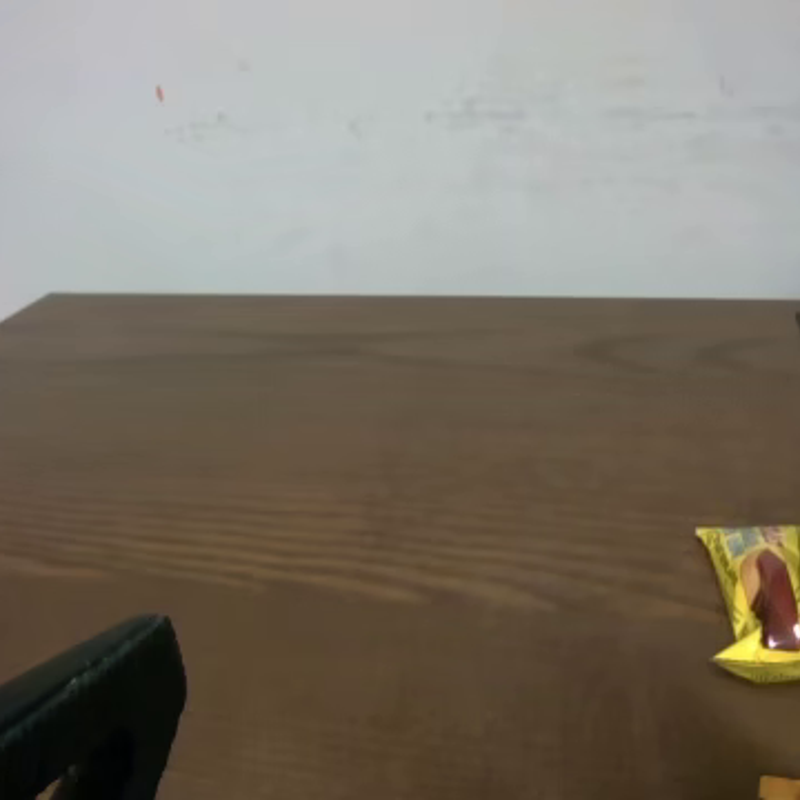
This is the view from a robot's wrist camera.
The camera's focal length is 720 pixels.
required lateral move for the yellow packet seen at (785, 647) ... Right
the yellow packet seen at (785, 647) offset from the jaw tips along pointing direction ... 5.2 in
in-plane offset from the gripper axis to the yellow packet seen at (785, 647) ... Right by 4.1 in and down by 5.1 in
